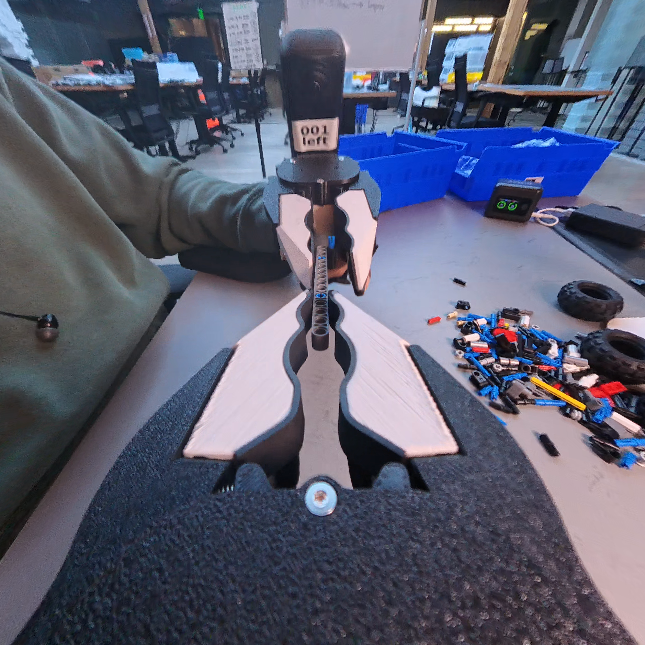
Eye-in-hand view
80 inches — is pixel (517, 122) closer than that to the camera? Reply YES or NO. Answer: NO
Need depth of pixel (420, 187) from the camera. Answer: Approximately 557 millimetres.
